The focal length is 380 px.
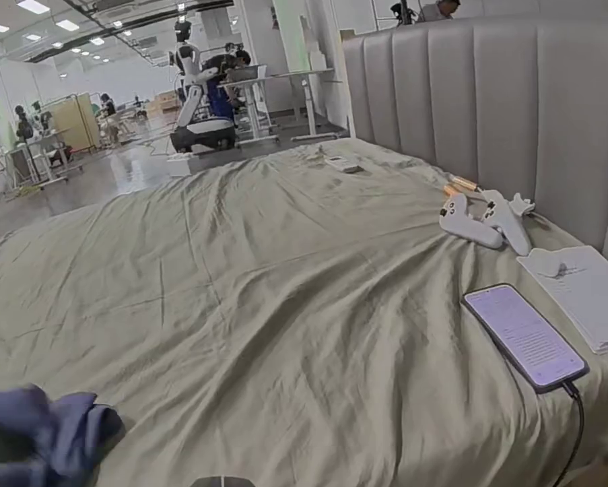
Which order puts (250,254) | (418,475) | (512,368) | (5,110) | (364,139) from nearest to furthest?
(418,475) → (512,368) → (250,254) → (364,139) → (5,110)

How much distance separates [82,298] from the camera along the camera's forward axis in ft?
1.811

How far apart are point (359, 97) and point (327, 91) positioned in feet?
10.736

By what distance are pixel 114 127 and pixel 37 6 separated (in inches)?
123.49

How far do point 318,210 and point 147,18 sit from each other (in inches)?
297.09

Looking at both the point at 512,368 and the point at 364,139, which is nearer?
the point at 512,368

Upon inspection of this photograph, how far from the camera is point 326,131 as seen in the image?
4.216 metres

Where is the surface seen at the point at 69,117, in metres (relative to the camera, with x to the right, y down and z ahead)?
(-4.089, -2.506, 5.896)

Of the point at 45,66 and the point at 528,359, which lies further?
the point at 45,66

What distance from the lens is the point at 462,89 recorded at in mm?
745

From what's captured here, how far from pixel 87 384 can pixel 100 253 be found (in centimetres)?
41.9

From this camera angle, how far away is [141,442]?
292 millimetres

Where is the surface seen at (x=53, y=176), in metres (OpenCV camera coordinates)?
(-3.694, -1.178, 4.925)

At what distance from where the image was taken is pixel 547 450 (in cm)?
28.1

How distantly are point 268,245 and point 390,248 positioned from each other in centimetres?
20.0

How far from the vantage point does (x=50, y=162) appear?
514.8 centimetres

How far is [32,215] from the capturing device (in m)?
3.492

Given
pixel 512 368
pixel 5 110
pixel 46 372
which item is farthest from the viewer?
pixel 5 110

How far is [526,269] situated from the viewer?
0.497 metres

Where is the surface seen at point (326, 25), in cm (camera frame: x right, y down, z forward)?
(32.1, -220.5, 355.8)

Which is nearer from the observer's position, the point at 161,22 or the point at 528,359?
the point at 528,359

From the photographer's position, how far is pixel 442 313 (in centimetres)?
42.9

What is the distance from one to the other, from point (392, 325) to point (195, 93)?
13.732ft
